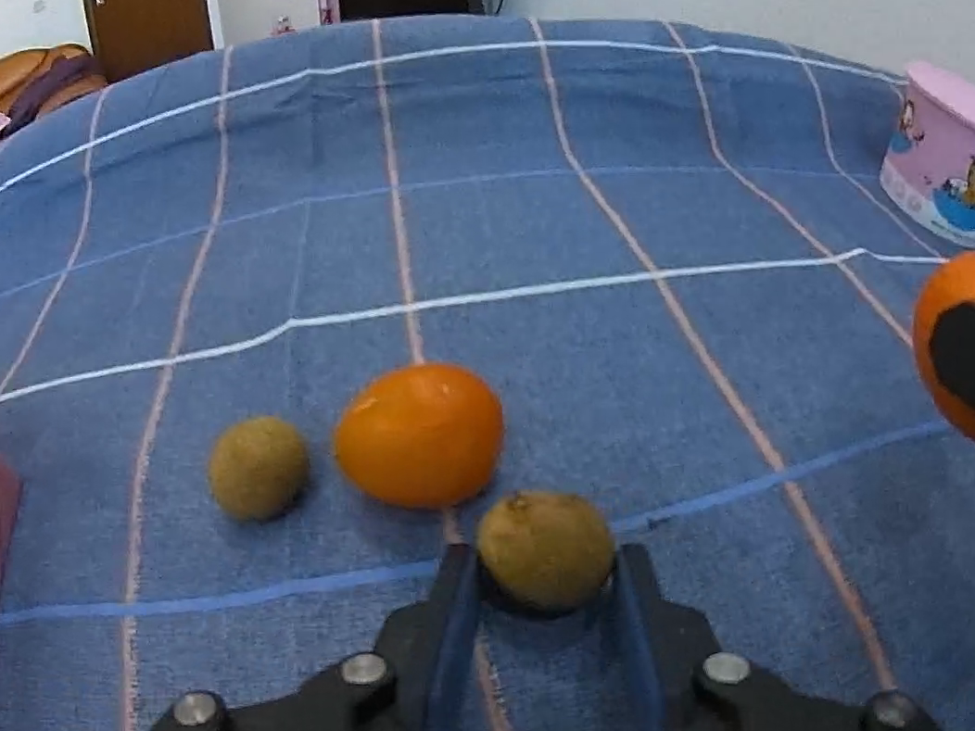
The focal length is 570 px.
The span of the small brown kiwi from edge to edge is 0.028 metres.
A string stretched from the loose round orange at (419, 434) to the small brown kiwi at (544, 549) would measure 0.037 metres.
